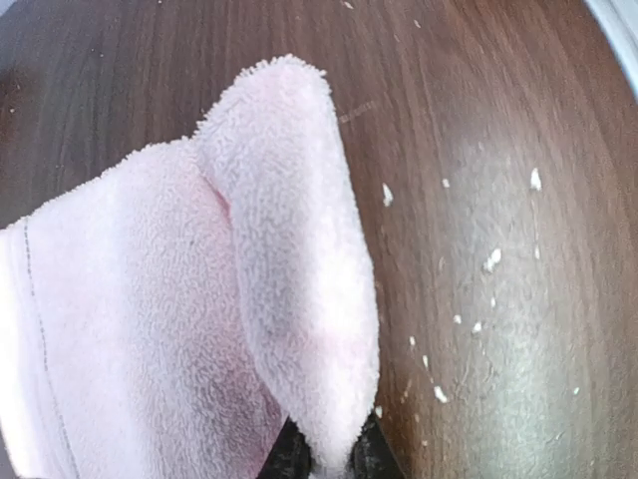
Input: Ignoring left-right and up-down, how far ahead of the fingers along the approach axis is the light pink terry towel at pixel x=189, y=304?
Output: Around 2.4 cm
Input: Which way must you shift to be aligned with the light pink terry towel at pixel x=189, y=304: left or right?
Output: Left
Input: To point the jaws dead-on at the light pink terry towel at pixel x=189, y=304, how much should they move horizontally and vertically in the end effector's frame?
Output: Left 4.7 cm / up 2.7 cm
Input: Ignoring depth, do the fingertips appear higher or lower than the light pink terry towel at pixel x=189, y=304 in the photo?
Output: Lower
